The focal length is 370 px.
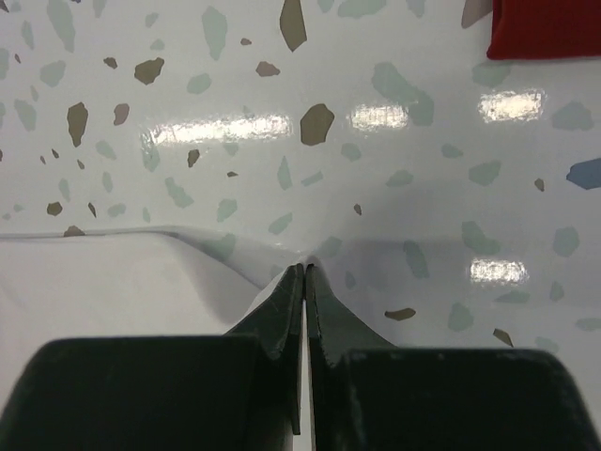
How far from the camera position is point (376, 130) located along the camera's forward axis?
0.156 metres

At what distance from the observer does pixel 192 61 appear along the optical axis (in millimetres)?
174

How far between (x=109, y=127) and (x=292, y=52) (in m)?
0.111

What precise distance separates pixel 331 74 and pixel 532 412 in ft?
0.493

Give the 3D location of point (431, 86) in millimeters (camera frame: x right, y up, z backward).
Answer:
(49, 57, -145)

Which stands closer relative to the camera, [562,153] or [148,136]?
[562,153]

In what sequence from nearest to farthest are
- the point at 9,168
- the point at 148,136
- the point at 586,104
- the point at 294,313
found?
the point at 294,313, the point at 586,104, the point at 148,136, the point at 9,168

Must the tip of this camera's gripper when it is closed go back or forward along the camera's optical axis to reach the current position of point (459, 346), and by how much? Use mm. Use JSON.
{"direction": "back", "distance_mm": 116}

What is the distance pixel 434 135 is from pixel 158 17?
0.140 m

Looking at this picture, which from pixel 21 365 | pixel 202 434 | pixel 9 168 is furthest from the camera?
pixel 21 365

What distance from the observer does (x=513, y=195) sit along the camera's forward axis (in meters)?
0.146

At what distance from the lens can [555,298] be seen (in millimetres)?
151

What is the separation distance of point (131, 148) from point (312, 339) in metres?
0.167

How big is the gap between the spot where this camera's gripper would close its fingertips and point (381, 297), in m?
0.046

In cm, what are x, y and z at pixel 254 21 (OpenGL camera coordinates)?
(-2.3, 9.2, -16.0)

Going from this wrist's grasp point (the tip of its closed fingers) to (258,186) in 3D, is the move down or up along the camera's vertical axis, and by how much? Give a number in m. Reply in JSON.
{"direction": "up", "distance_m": 0.040}

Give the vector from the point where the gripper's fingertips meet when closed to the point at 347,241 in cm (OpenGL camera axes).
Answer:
(2.0, 1.3, -2.4)

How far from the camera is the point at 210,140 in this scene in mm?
182

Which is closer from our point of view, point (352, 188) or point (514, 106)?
point (514, 106)

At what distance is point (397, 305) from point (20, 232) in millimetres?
248

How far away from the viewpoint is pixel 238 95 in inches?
6.74

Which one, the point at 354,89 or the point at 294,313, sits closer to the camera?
the point at 294,313

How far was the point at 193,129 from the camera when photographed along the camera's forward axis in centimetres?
18.3

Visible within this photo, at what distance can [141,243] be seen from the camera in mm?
214

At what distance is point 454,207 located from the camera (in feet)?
0.506

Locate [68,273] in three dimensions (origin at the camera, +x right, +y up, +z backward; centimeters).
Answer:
(-15.8, -2.8, -24.1)

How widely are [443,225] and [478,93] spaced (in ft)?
0.177
